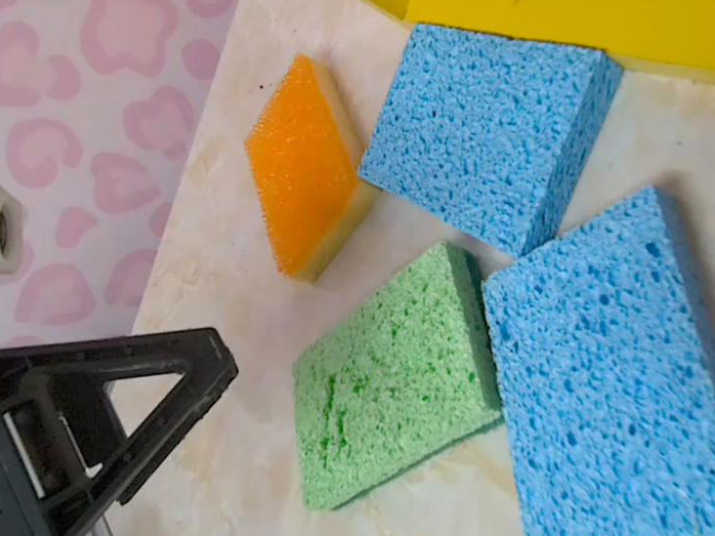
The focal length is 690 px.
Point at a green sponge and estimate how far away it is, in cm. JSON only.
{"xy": [392, 379], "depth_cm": 28.8}
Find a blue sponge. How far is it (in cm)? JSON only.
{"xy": [495, 106], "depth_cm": 28.2}
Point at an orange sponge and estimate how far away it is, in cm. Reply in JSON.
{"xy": [304, 149], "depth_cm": 38.8}
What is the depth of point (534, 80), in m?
0.268
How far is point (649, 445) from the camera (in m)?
0.202
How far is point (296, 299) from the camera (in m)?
0.394
